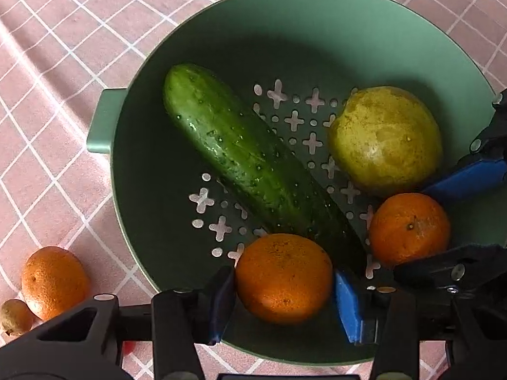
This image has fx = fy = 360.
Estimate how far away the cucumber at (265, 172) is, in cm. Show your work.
Real size ≈ 3.5 cm
Opposite edges: (238, 197), (291, 150)
Size in pixels = √((291 - 238)² + (197 - 150)²) = 71 px
Distance = focal length × real size / size in pixels = 360 × 3.5 / 71 = 17.7 cm
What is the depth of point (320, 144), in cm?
24.5
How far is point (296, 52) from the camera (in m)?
0.226
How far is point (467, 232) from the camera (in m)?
0.174
